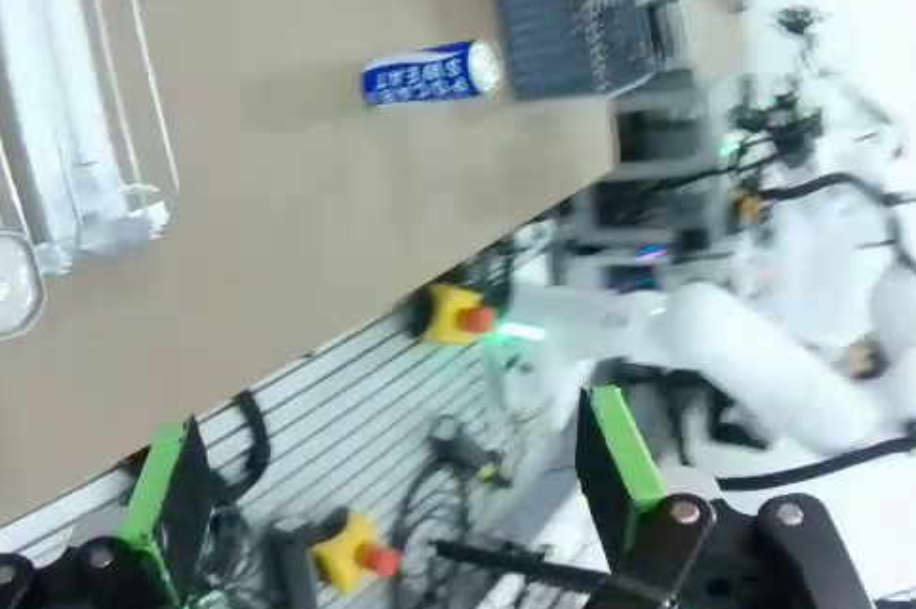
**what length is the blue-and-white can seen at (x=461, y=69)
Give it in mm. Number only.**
142

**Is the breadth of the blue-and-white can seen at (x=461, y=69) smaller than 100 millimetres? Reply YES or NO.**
YES

